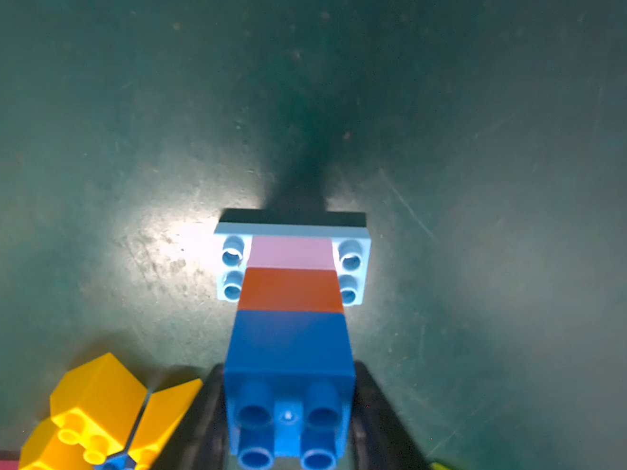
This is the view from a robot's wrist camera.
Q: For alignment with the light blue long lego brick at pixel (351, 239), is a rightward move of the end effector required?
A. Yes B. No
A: A
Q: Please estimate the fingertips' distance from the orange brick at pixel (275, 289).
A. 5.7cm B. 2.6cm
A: B
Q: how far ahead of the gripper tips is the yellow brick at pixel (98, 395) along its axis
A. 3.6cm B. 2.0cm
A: A
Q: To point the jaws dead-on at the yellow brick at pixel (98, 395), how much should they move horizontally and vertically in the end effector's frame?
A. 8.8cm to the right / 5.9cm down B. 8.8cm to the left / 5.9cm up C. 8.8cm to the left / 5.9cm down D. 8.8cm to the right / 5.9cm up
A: C
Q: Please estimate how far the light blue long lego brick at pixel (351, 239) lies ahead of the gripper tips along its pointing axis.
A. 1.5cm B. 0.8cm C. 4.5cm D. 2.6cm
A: C
